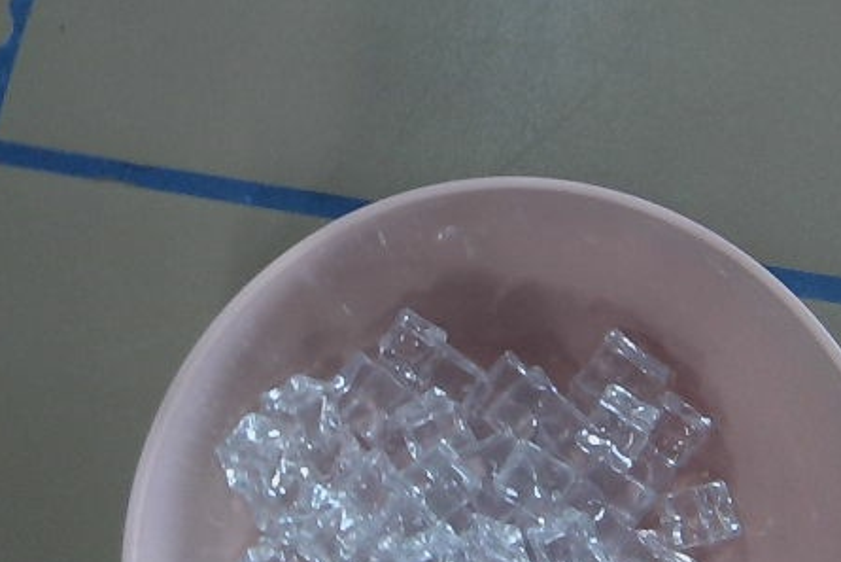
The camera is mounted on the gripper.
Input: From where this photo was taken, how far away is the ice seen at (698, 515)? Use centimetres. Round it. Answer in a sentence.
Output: The camera sees the ice seen at (698, 515) at a depth of 29 cm.
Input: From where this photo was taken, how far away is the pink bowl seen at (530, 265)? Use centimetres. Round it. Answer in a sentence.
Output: The camera sees the pink bowl seen at (530, 265) at a depth of 28 cm.
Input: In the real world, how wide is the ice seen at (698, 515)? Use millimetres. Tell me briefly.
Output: The ice seen at (698, 515) measures 26 mm across.
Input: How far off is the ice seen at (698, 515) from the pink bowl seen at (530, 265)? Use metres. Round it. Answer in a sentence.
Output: The actual distance between the pink bowl seen at (530, 265) and the ice seen at (698, 515) is close to 0.10 m.
